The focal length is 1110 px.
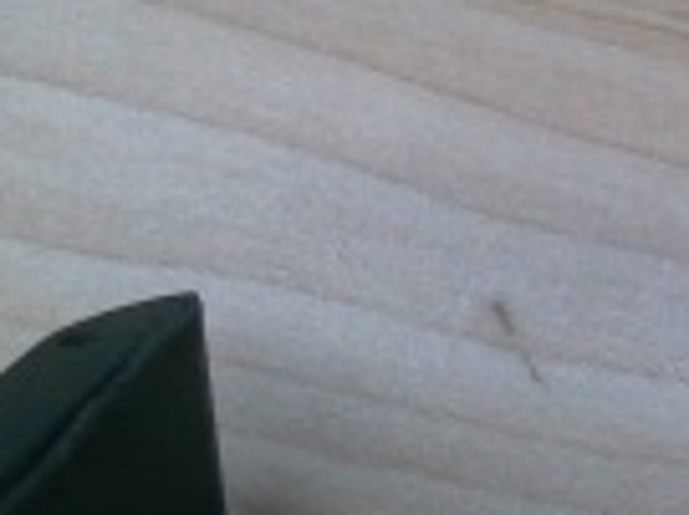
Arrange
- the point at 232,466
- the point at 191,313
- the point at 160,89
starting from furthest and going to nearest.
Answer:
the point at 160,89
the point at 232,466
the point at 191,313

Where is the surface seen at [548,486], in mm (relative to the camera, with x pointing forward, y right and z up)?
(101, 19, -21)

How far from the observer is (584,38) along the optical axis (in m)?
0.124

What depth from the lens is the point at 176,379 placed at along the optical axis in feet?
0.263

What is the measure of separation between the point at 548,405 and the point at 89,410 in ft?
0.156

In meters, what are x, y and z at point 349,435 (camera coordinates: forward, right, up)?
(0.107, 0.001, -0.017)

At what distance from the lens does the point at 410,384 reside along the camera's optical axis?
0.108 m

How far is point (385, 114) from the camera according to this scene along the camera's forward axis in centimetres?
12.3

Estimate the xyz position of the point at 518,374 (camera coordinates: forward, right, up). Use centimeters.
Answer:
(10.6, 1.7, -1.1)

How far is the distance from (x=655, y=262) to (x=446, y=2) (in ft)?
0.135

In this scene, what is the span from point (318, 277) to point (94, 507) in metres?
0.049

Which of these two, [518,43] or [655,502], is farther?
[518,43]

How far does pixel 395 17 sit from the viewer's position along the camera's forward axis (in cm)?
13.0

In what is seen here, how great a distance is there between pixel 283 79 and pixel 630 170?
4.0 cm

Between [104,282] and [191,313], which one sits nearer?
[191,313]

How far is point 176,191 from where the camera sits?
123mm

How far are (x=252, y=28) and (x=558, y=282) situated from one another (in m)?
0.048

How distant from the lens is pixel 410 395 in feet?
0.353

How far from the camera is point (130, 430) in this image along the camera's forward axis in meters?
0.074

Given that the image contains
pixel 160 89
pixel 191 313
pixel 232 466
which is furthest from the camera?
pixel 160 89

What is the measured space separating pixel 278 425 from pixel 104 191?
0.110ft

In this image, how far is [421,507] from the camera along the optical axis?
102 millimetres
